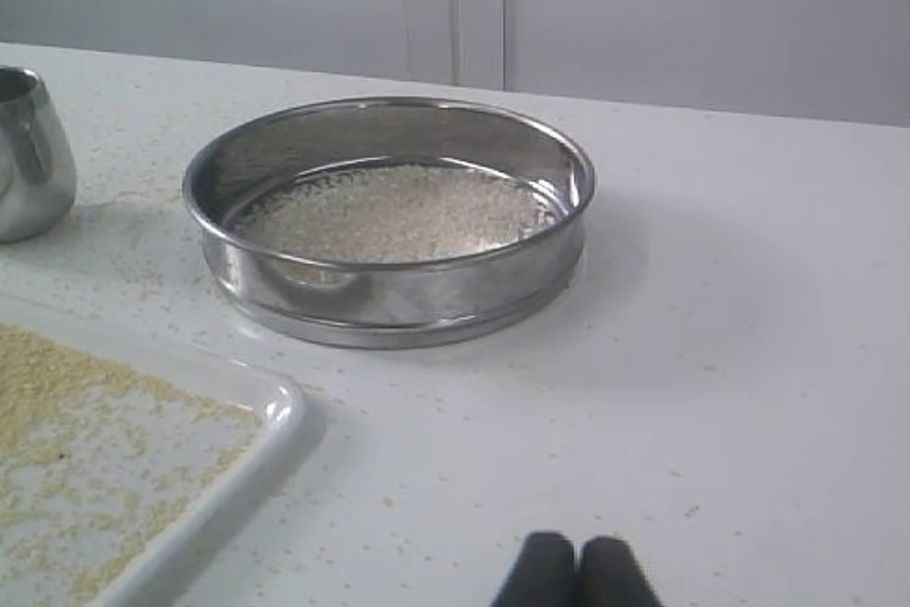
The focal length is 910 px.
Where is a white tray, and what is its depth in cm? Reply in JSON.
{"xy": [177, 439], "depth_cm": 37.2}
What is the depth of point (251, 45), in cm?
92.8
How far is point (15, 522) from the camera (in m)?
0.333
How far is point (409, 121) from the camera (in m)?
0.571
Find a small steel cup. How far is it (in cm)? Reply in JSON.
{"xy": [28, 154], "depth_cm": 48.4}
